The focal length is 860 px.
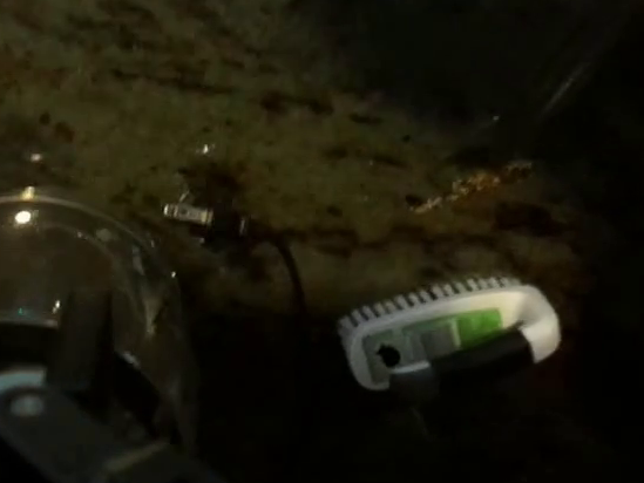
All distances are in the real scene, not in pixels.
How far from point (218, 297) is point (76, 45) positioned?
14.9 cm

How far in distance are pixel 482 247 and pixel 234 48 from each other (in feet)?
0.565

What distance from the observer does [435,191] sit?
1.508ft

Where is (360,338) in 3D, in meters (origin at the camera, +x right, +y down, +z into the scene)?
(0.018, 0.049, 0.443)

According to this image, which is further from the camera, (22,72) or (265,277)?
(265,277)

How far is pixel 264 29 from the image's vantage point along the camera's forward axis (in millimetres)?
408

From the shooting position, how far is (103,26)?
38.8cm

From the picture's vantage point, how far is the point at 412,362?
45.3cm

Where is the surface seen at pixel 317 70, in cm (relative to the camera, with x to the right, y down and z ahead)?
(-0.3, -8.3, 42.2)

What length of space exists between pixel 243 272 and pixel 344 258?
0.054 m

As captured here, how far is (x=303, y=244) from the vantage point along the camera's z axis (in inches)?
17.79

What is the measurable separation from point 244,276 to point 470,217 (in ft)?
0.402

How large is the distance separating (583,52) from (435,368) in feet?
0.574

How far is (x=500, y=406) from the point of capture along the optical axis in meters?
0.516

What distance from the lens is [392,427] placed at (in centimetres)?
50.6

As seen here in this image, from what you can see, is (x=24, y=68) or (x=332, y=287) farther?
(x=332, y=287)

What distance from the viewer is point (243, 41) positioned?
1.336ft

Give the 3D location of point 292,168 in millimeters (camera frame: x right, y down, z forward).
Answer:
(-15, -37, 435)

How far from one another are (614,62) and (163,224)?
0.240 m

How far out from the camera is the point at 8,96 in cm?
38.9

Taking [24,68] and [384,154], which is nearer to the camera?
[24,68]
